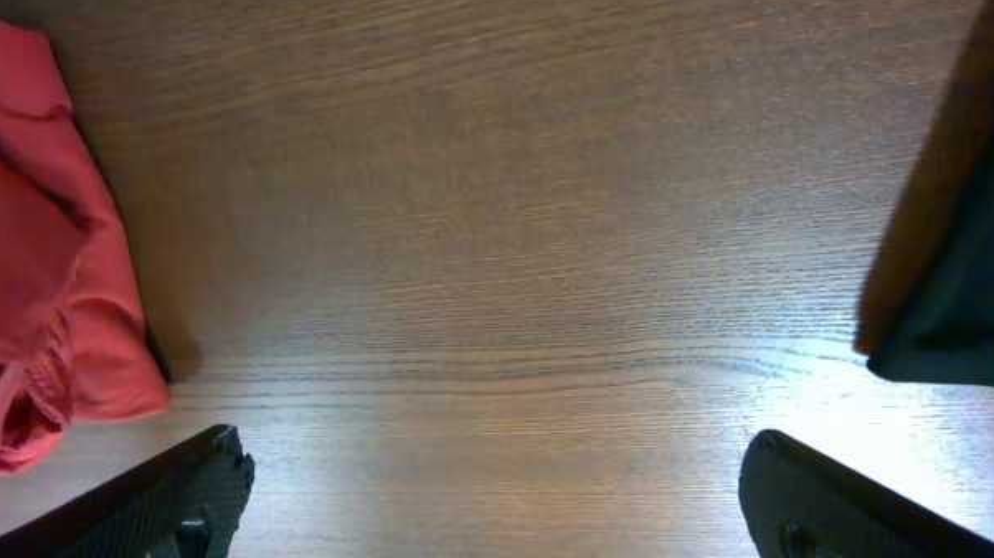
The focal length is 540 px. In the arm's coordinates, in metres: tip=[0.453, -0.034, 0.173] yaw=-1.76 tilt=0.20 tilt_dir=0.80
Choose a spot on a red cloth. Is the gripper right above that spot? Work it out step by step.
Red cloth: at (63, 367)
Where the gripper would land: (556, 215)
Gap right in the image ≈ -0.271 m
Gap up in the image ≈ -0.091 m
Image right, in the arm's axes = (cos(yaw), sin(yaw)) = (cos(-1.76), sin(-1.76)) = (-0.188, -0.982)
Image up, in the arm's axes = (-sin(yaw), cos(yaw)) = (0.982, -0.188)
Move = gap right × image right + gap up × image up = -0.271 × (-0.188, -0.982) + (-0.091) × (0.982, -0.188) = (-0.038, 0.283) m
Target = tip + move = (0.453, -0.034) + (-0.038, 0.283) = (0.415, 0.249) m
Distance to move = √((-0.038)² + 0.283²) = 0.286 m
Lined up (within 0.02 m)? 0.286 ≥ 0.02, so no
